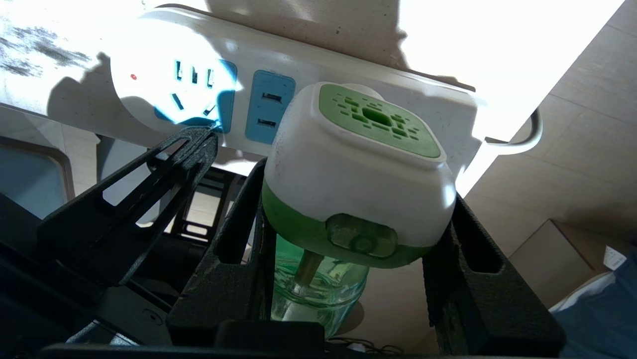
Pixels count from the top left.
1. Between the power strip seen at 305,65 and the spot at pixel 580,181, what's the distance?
The distance is about 145.3cm.
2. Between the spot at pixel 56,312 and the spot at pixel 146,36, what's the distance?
The distance is about 11.3cm.
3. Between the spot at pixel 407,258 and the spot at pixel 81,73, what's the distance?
The distance is about 18.5cm.
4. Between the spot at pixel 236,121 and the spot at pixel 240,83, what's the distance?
The distance is about 1.9cm.
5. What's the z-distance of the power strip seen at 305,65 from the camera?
Somewhere near 14.3cm.
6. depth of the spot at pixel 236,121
Approximately 15.8cm.
